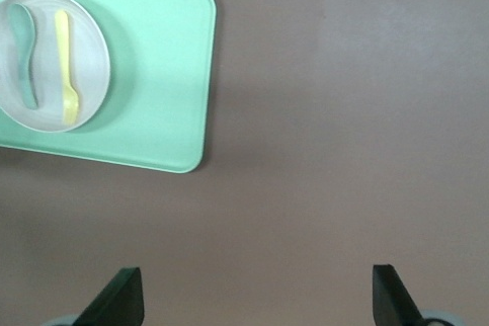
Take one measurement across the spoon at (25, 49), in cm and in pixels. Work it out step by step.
Physical size ~ 14.7 cm
Endpoints: (18, 3), (36, 108)
Size in pixels = sqrt((36 - 18)**2 + (108 - 3)**2) = 107 px
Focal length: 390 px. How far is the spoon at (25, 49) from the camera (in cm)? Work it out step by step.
Depth = focal length * physical size / size in pixels = 390 * 14.7 / 107 = 53.6 cm
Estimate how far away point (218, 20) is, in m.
0.539
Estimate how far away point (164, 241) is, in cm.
60.9
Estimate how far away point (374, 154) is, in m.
0.556
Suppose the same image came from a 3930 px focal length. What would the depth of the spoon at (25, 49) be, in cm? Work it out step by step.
Depth = focal length * physical size / size in pixels = 3930 * 14.7 / 107 = 539.9 cm
